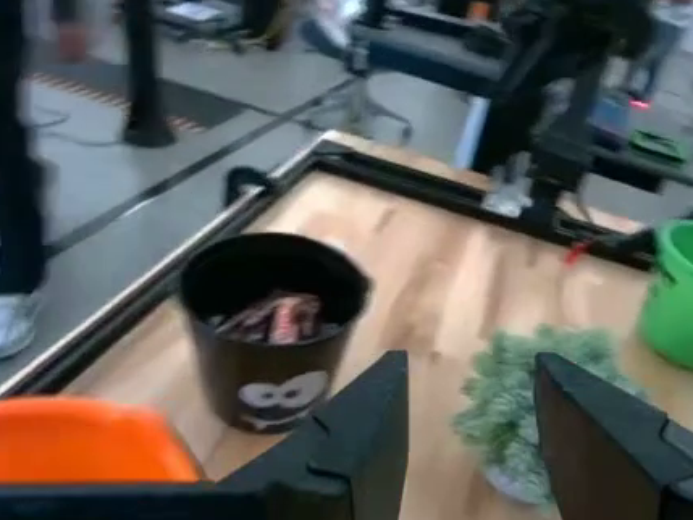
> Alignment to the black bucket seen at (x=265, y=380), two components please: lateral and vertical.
0.127 m to the left, 0.140 m down
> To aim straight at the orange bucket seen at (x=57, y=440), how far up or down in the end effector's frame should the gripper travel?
0.110 m down
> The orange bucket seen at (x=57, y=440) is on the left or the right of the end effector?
left
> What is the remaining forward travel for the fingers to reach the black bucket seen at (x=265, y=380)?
~0.235 m
